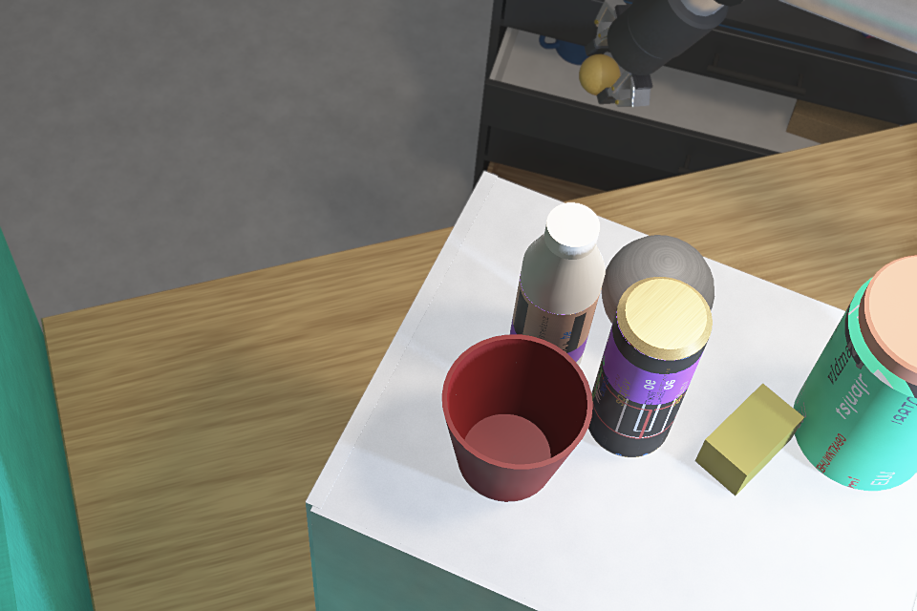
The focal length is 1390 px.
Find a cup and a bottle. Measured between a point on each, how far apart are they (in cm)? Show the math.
Cup: at (514, 413), depth ≈ 86.8 cm
Bottle: at (561, 281), depth ≈ 79.3 cm
Difference in the image plane ≈ 8.5 cm
Depth difference = 86.8 − 79.3 = 7.5 cm
Total distance = √(difference in the image plane² + depth difference²) = √(8.5² + 7.5²) = 11.3 cm
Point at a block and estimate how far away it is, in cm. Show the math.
Pixel: (749, 439)
Opposite edges: (711, 476), (786, 401)
Size in pixels = √((786 − 711)² + (476 − 401)²) = 106 px
True size ≈ 6.5 cm
Depth = focal length × true size ÷ size in pixels = 1390 × 6.5 ÷ 106 = 85.2 cm
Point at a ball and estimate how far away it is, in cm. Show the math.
Pixel: (598, 73)
Opposite edges: (585, 60), (610, 86)
Size in pixels = √((610 − 585)² + (86 − 60)²) = 36 px
True size ≈ 3.7 cm
Depth = focal length × true size ÷ size in pixels = 1390 × 3.7 ÷ 36 = 142.9 cm
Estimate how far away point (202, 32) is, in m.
2.72
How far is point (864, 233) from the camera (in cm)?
146.7
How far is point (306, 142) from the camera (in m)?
2.60
